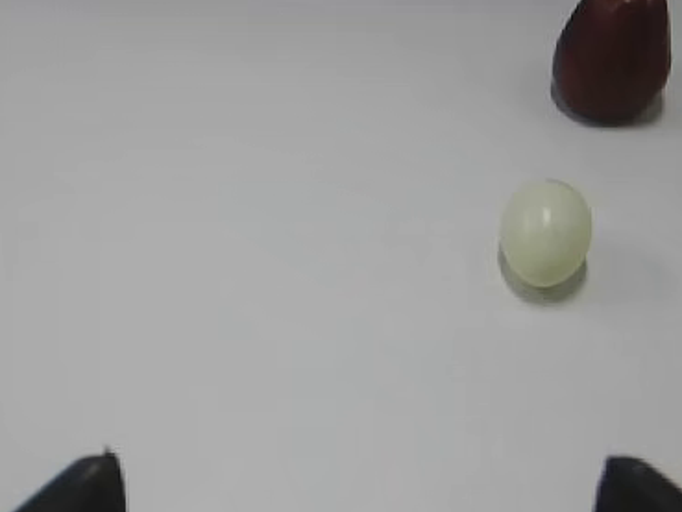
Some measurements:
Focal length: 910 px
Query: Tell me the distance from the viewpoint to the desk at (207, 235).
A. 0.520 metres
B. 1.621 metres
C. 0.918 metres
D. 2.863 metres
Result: A
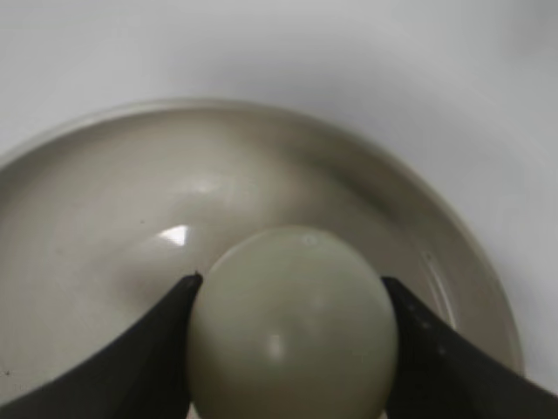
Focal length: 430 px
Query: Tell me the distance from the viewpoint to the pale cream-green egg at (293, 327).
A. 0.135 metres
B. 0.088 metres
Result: B
